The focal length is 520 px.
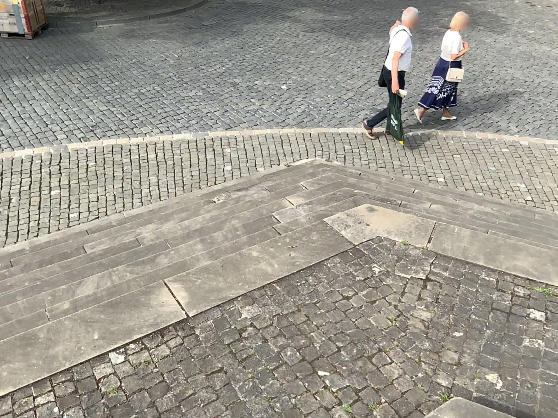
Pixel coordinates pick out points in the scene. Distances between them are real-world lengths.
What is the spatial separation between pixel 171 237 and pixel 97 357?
1.71 m

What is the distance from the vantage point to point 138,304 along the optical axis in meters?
2.89

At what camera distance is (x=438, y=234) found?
344 cm

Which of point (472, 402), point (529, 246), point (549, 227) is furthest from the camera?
point (549, 227)

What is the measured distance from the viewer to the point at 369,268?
10.3ft

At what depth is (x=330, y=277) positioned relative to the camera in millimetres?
3079

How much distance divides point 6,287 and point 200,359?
1927 millimetres

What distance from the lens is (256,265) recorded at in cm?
315

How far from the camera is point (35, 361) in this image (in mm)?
2499

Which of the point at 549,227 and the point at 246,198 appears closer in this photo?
the point at 549,227

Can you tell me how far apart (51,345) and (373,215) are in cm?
223

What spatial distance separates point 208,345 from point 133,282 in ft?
2.82

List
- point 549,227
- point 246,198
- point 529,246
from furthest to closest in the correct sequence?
point 246,198 > point 549,227 > point 529,246

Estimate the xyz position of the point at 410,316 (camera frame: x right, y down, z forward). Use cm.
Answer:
(71, 58, 280)

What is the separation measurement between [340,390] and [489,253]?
1.44 meters

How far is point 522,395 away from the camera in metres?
2.37

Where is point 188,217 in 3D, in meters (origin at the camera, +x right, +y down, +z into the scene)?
(-0.83, 0.08, 4.74)

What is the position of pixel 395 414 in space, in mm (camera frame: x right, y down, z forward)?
(516, 913, 2293)

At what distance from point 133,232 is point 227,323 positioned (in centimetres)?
226

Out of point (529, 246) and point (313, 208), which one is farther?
point (313, 208)

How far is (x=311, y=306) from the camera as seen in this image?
9.39ft

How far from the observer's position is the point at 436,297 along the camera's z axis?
293cm
